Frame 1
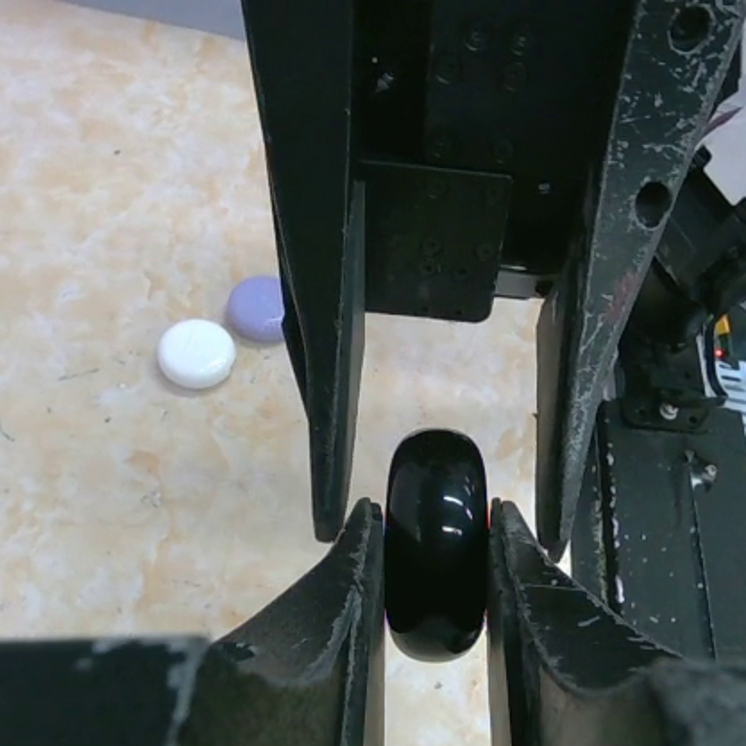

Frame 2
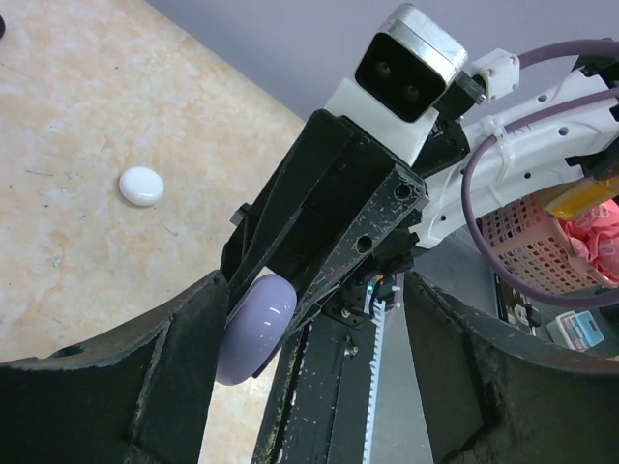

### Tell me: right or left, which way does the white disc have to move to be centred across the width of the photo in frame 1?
right

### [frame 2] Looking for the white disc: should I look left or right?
left

